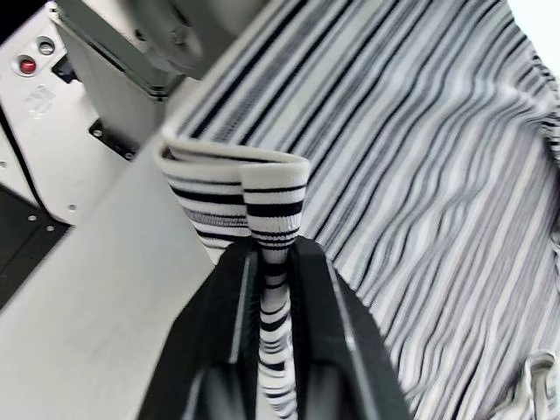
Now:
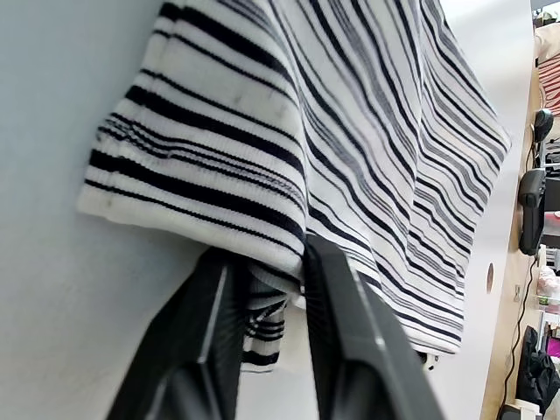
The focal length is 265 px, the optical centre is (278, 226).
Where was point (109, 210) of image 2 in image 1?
moved
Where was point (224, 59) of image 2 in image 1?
moved
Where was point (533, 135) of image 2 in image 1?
out of view
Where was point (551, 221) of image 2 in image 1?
out of view
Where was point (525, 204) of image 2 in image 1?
out of view
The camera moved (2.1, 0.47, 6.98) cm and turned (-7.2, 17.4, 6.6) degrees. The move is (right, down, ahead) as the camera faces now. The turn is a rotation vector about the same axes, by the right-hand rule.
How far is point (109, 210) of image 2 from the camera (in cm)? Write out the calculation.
Same point in image 1: it moved, so can't triangulate
Depth ≈ 7.1 cm
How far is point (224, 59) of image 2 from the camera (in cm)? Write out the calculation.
Same point in image 1: it moved, so can't triangulate
Depth ≈ 7.2 cm
